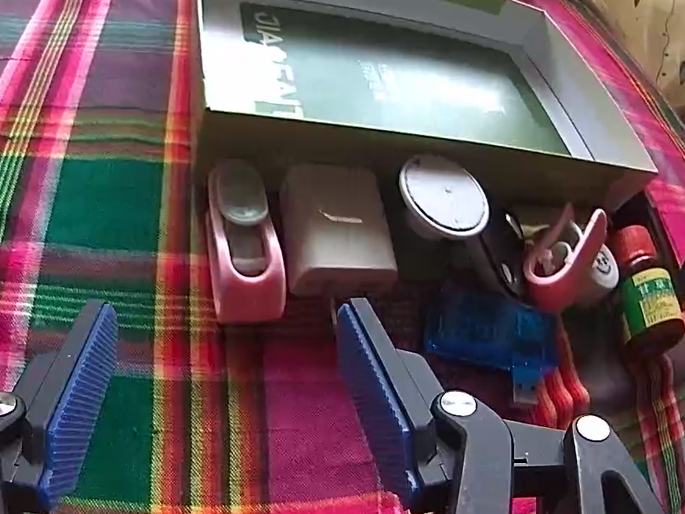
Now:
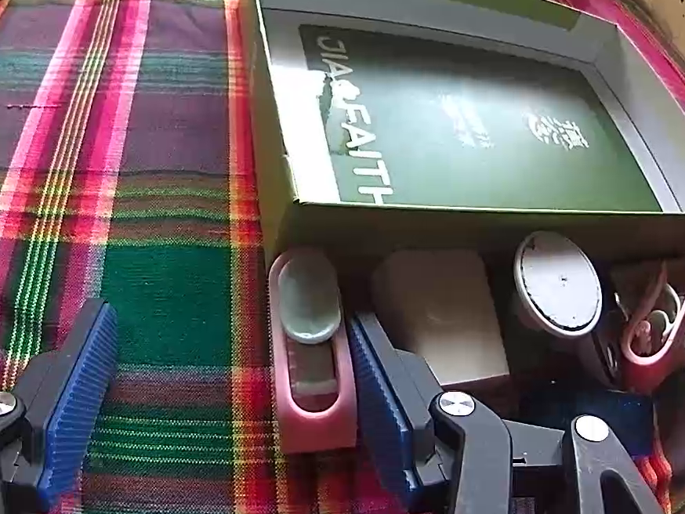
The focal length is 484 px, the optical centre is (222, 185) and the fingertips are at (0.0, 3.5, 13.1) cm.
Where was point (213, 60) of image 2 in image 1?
[163, 27]
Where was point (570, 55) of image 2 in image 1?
[498, 38]
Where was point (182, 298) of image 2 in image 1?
[119, 198]
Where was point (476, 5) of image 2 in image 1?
out of view
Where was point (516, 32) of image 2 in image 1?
[446, 16]
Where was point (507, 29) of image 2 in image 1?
[437, 13]
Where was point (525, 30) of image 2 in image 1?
[455, 14]
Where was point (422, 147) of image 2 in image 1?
[336, 97]
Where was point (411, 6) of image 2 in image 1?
out of view
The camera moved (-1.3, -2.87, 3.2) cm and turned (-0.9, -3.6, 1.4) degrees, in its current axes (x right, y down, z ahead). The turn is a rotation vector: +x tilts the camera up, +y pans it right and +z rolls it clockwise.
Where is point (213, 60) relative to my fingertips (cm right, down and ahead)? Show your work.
Match in image 1: (163, 27)
Lens distortion: too large to triangulate
Depth by eye ≈ 19.8 cm
Right of the camera = (x - centre x) · depth / focal length = (213 - 222) · 19.8 / 484 = -0.4 cm
Down from the camera = (y - centre y) · depth / focal length = (60 - 185) · 19.8 / 484 = -5.1 cm
From the fingertips = (right, down, depth) - fingertips = (-0.4, -5.1, 19.8) - (0.0, 3.5, 13.1) = (-0.4, -8.6, 6.7) cm
Is that point where the fingertips would close? no
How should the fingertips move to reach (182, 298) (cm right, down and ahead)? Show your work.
Match in image 1: (119, 198)
Lens distortion: small
Corrected for the turn = (119, 198) rotated by (0.9, 3.6, -1.4) degrees = (151, 192)
Disparity in y = 192 - 298 = -106 px
Pixels from centre = 192 - 185 = 7 px
Depth = (focal length · move down - pixels from centre · move ahead) / disparity = (484 · (-2.87) - 7 · 3.2) / (-106) = (-1389.08 - 22.4) / (-106) = -1411.48 / (-106) = 13.3 cm
Right of the camera = (x - centre x) · depth / focal length = (182 - 222) · 13.3 / 484 = -1.1 cm
Down from the camera = (y - centre y) · depth / focal length = (298 - 185) · 13.3 / 484 = 3.1 cm
From the fingertips = (right, down, depth) - fingertips = (-1.1, 3.1, 13.3) - (0.0, 3.5, 13.1) = (-1.1, -0.4, 0.2) cm
Is that point where the fingertips would close? yes
